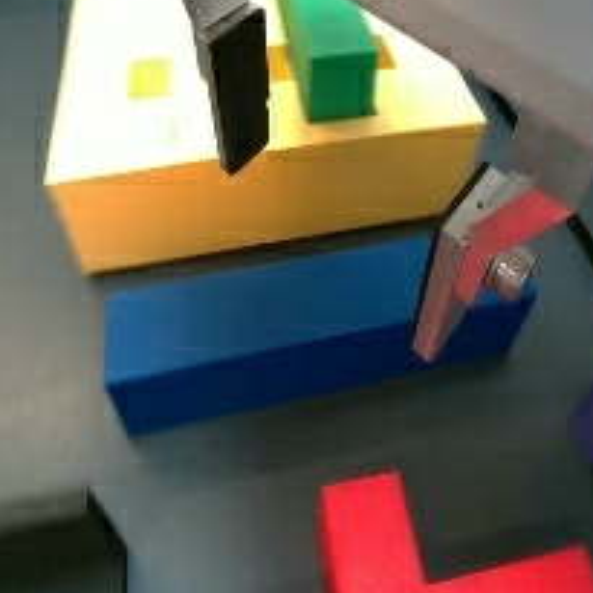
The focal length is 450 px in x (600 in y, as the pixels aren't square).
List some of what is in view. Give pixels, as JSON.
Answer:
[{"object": "board", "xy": [261, 157]}]

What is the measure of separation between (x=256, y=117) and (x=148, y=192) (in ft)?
0.312

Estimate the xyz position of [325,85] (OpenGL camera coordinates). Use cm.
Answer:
(1.5, 8.2, -23.6)

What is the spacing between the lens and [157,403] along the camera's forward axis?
0.200 metres

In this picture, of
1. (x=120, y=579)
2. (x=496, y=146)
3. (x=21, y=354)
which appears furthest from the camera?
(x=496, y=146)

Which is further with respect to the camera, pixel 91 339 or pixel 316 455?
pixel 91 339

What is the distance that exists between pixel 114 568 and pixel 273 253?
0.150 meters

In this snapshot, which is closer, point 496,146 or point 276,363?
point 276,363

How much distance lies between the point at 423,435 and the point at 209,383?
0.103m

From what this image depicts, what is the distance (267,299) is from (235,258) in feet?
0.219

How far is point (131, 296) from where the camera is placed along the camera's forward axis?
20.6 cm

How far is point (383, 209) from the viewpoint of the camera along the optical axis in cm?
27.3

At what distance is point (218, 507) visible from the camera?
0.197 meters

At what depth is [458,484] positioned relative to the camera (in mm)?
203

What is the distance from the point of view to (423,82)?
266 mm

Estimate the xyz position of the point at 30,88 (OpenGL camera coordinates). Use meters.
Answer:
(-0.205, 0.120, -0.353)

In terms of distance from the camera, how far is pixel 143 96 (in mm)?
258

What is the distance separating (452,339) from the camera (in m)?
0.221
